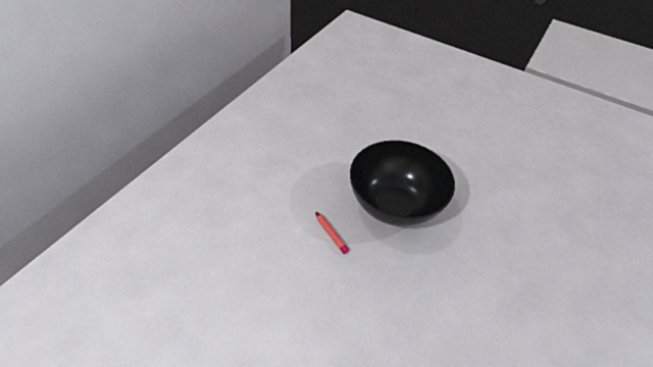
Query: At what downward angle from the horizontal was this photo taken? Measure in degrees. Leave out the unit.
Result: 49
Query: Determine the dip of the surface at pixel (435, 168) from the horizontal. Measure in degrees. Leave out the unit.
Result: 70
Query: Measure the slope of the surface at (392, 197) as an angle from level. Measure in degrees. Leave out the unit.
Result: 0
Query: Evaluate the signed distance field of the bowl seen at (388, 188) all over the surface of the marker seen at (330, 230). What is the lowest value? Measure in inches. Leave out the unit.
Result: 2.2
